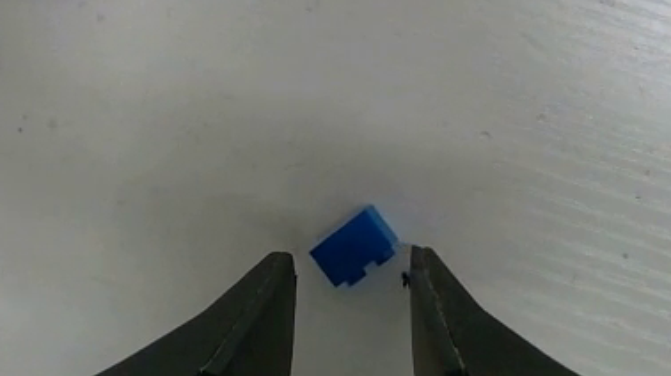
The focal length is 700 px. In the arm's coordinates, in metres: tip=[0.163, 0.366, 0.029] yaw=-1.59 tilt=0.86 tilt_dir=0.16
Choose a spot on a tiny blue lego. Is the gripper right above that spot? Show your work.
Tiny blue lego: pixel (363, 242)
Spot straight below the gripper: (357, 262)
Offset right in the image ≈ 0.001 m
Offset up in the image ≈ 0.005 m
Image right, in the arm's axes = (cos(yaw), sin(yaw)) = (cos(-1.59), sin(-1.59)) = (-0.019, -1.000)
Image up, in the arm's axes = (-sin(yaw), cos(yaw)) = (1.000, -0.019)
Move = offset right × image right + offset up × image up = 0.001 × (-0.019, -1.000) + 0.005 × (1.000, -0.019) = (0.005, -0.001) m
Target = tip + move = (0.163, 0.366) + (0.005, -0.001) = (0.168, 0.365) m
Distance to move = √(0.005² + (-0.001)²) = 0.005 m
Lined up (within 0.02 m)? 0.005 < 0.02, so yes
